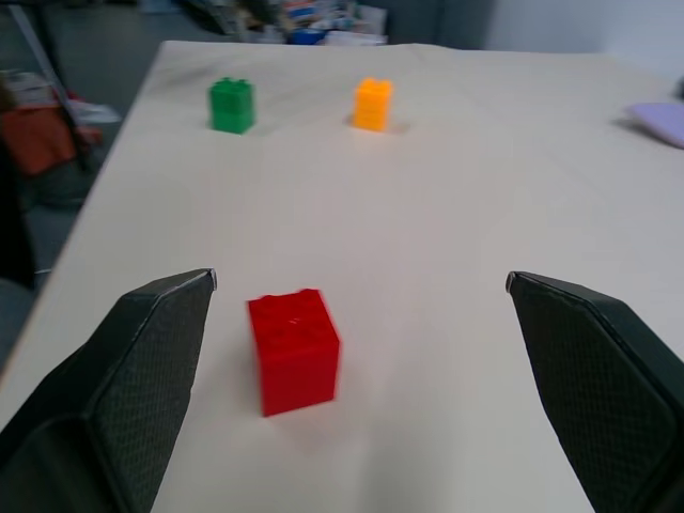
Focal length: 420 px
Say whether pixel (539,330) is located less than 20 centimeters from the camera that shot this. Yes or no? Yes
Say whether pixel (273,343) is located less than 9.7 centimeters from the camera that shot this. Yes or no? No
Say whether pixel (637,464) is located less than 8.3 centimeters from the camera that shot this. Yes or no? Yes
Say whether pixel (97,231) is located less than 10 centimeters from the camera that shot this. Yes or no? No
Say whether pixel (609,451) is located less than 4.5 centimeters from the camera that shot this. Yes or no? No
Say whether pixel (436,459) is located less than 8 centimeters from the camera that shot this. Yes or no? No
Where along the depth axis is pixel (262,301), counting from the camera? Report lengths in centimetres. 16.6 centimeters
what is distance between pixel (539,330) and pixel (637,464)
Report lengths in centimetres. 3.1 centimeters
